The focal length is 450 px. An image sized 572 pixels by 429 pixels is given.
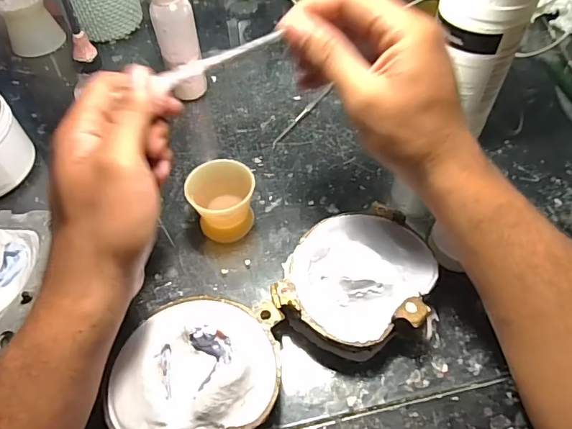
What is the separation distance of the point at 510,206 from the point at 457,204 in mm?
27

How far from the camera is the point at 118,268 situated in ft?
0.752

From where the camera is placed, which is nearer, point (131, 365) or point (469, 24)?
point (131, 365)

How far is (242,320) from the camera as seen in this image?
29.2 centimetres

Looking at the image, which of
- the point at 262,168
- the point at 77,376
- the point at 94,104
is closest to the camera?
the point at 77,376

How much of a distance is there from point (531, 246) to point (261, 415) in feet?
0.589

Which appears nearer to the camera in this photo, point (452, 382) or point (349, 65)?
point (349, 65)

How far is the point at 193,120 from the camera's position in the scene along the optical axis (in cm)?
45.5

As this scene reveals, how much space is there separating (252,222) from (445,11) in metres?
0.221

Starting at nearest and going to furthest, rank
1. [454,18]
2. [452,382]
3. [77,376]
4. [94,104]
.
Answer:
[77,376] < [94,104] < [452,382] < [454,18]

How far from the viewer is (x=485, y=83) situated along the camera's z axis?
362 mm

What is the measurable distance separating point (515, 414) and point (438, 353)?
0.186 ft

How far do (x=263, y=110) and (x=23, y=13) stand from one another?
308mm

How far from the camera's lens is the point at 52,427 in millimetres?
219

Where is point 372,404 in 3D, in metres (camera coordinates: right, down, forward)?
(0.056, 0.123, 0.291)

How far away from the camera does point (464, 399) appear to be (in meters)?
0.291

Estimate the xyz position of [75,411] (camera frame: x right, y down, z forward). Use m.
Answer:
(-0.108, 0.101, 0.231)

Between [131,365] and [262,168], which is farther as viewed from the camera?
[262,168]

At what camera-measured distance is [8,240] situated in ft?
1.071

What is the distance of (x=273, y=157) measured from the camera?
42.2cm

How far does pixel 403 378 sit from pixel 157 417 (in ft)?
0.516

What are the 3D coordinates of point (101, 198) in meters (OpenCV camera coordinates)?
(-0.092, -0.008, 0.223)

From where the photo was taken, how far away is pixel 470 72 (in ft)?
1.162
